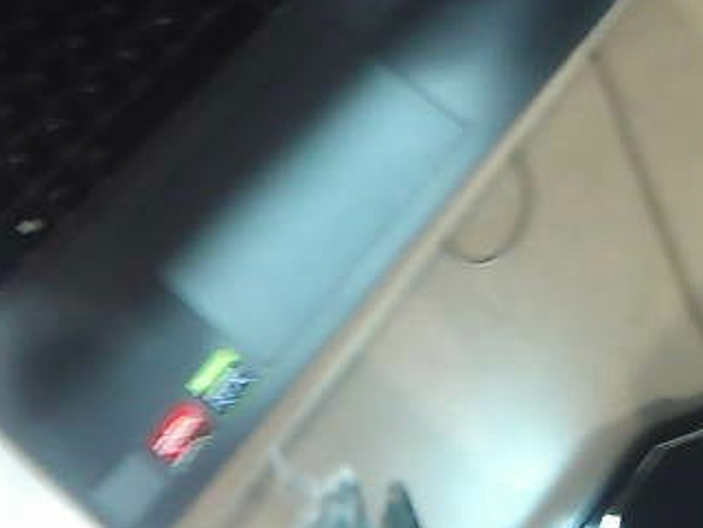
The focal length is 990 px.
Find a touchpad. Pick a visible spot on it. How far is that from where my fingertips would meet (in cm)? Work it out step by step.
Where the fingertips would meet: at (365, 519), depth ≈ 9.5 cm
Touchpad: at (329, 163), depth ≈ 39.0 cm
Ahead = object depth - fingertip depth = 39.0 - 9.5 = 29.5 cm
Right of the fingertips ≈ -4.3 cm
Down from the fingertips ≈ -2.1 cm
Total distance = sqrt(ahead^2 + right^2 + down^2) = sqrt(29.5^2 + (-4.3)^2 + (-2.1)^2) = 29.9 cm
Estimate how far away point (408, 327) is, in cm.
113.1
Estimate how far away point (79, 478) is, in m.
0.35
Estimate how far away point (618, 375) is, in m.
1.12
